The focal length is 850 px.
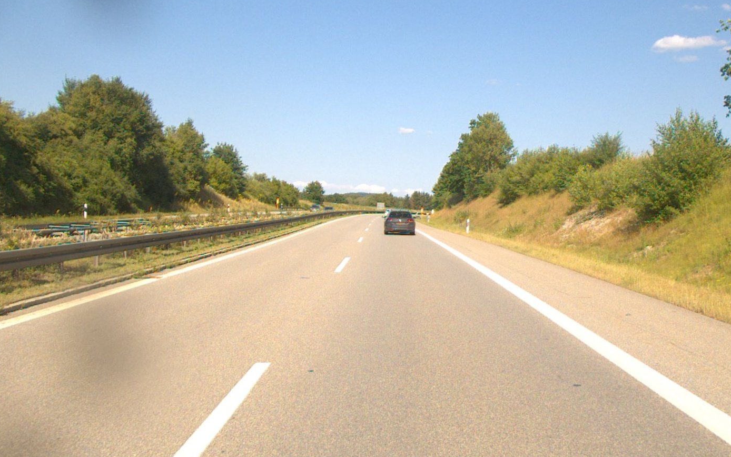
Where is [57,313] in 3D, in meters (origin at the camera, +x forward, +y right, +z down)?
(12.42, -4.37, 1.14)

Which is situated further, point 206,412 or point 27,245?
point 27,245

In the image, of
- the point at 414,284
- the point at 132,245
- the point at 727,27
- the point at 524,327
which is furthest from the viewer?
the point at 727,27

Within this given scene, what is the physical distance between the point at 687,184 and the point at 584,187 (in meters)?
17.7

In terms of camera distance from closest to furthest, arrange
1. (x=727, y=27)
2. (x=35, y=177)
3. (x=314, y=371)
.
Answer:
1. (x=314, y=371)
2. (x=727, y=27)
3. (x=35, y=177)

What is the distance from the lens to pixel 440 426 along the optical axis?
6020mm

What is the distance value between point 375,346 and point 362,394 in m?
2.42

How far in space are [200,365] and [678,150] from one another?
90.1ft

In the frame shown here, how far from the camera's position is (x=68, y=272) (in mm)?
17009

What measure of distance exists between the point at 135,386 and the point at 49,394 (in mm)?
675

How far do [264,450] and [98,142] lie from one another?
2781 inches

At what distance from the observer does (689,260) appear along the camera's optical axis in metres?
24.8

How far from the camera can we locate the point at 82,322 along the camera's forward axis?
11525 mm

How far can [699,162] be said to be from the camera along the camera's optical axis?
31854 millimetres

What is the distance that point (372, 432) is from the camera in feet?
19.6

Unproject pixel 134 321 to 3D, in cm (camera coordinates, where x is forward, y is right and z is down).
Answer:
(1160, -308, 118)

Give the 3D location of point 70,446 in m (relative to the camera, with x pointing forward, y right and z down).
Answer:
(5.60, -1.88, 1.32)

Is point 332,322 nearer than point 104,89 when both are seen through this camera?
Yes

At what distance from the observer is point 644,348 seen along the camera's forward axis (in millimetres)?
9323

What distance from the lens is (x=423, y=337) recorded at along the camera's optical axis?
10.2 meters

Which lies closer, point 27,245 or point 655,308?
point 655,308

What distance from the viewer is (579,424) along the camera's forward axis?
6008 mm

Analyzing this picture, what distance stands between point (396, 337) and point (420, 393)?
10.1ft
